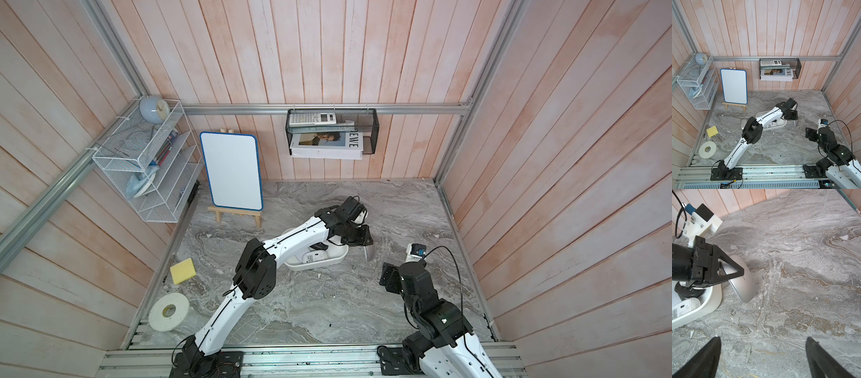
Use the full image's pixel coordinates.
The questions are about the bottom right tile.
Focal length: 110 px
Along the gripper's pointing direction, the silver-grey mouse located at (744, 283) lies ahead of the fingertips by 15.7 cm.
Measured sideways from the fingers, the position of the silver-grey mouse located at (744, 283) is 4.5 cm to the left.
Right now, the white mouse located at (683, 308) is 30.9 cm from the gripper tips.
In the gripper's forward direction, the gap from the tips to the white storage box located at (675, 321) measures 12.8 cm.
From the hand's current position, the white storage box located at (675, 321) is to the left.
The black mouse located at (689, 290) lies at roughly 33.0 cm from the camera.
